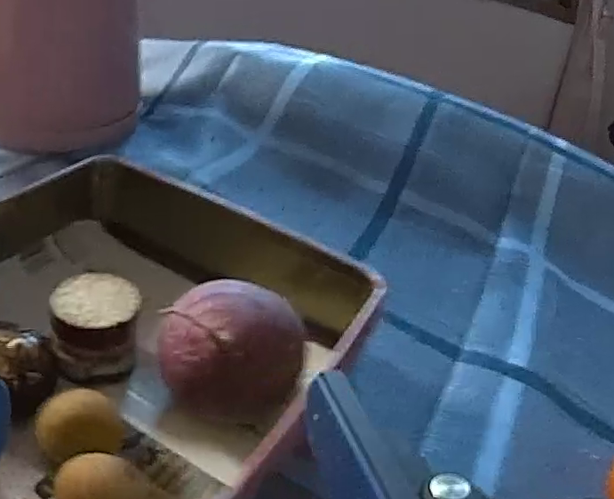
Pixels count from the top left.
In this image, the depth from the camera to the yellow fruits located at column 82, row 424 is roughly 15.4 cm.
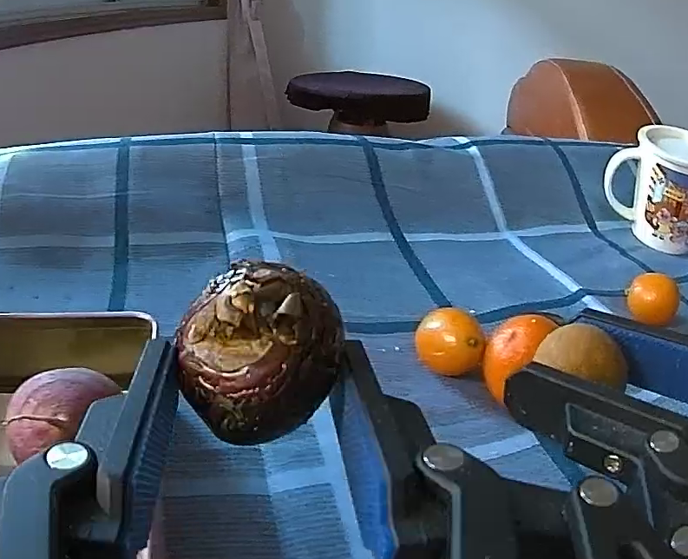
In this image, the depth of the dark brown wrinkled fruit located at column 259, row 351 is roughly 10.4 cm.
